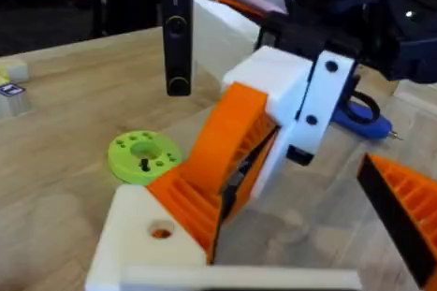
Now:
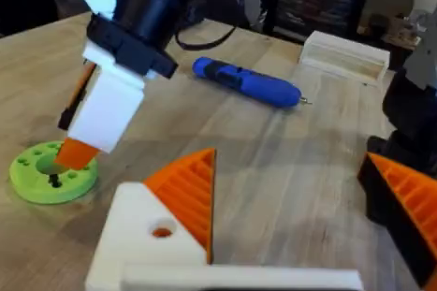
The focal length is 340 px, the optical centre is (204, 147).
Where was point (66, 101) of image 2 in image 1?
[161, 98]
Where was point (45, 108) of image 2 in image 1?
[142, 101]
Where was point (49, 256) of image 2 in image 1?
hidden
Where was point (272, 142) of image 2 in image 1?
[353, 171]
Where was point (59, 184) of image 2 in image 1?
[148, 169]
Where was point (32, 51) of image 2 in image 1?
[138, 50]
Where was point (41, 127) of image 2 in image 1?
[137, 117]
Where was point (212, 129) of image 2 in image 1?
hidden
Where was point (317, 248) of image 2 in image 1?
[388, 287]
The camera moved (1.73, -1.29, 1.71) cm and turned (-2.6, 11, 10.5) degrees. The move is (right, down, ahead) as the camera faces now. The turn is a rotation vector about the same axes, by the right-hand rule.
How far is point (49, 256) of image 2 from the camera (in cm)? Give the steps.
Same point in image 1: hidden, so can't triangulate
Depth by eye ≈ 30.8 cm
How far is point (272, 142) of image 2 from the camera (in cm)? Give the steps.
Same point in image 1: (353, 171)
Lens distortion: small
Without the rotation = (353, 171) rotated by (2.6, -11, -10.5) degrees = (281, 134)
Parallax in x = 281 - 272 = 9 px, too small to triangulate
Depth by eye ≈ 51.4 cm
